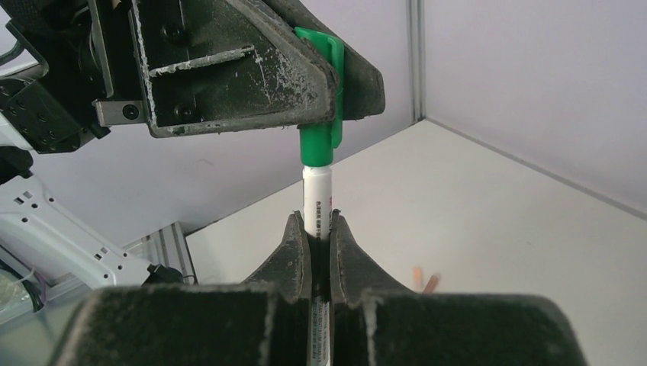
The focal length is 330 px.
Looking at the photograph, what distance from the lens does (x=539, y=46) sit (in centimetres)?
60.2

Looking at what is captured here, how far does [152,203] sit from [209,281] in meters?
0.25

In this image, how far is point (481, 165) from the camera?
73.8 centimetres

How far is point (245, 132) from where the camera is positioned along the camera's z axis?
0.76 metres

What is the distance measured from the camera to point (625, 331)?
425mm

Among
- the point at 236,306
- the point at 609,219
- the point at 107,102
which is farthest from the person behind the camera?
the point at 609,219

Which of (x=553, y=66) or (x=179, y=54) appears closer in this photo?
(x=179, y=54)

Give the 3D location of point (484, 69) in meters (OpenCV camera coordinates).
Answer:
(0.350, -0.251, 0.725)

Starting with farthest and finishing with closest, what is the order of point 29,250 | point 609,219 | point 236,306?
point 29,250 → point 609,219 → point 236,306

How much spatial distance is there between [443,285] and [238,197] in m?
0.53

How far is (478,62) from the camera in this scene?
0.73 meters

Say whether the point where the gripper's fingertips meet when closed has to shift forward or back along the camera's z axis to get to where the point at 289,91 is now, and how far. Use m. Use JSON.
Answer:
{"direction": "back", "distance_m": 0.054}

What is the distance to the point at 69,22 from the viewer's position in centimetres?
18.7

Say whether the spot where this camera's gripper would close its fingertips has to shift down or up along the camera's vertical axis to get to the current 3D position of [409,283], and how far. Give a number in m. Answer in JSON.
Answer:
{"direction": "down", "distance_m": 0.148}

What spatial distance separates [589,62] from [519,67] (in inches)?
4.96

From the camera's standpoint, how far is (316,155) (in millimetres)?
105

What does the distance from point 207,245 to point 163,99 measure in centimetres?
63.3

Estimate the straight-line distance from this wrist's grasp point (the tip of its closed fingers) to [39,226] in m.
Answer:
0.41

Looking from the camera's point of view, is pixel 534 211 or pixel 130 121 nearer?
pixel 130 121

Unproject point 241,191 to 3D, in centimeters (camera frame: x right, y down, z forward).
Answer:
(-21.3, 2.0, 82.6)

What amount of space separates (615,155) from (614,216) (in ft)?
0.35

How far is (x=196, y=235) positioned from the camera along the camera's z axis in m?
0.73

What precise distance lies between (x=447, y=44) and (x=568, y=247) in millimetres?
514

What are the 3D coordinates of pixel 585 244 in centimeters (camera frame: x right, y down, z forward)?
(42.6, 10.1, 53.5)

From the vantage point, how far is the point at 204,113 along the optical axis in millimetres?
127

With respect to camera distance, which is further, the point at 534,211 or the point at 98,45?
the point at 534,211

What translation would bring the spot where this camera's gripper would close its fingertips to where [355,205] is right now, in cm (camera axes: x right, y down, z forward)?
(6.6, 3.2, 56.6)
